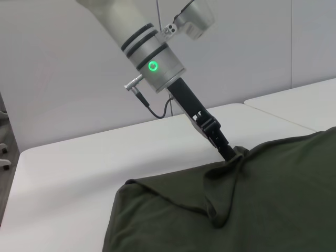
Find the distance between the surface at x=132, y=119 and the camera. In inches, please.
Depth: 33.9 in.
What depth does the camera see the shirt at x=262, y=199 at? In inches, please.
About 17.4 in.
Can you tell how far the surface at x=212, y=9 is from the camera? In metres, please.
Approximately 0.831 m.
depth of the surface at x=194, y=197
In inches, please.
The depth is 18.3 in.
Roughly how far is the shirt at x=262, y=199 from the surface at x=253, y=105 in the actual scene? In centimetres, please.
Estimated: 47.5 cm.
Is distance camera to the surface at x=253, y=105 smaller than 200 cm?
Yes
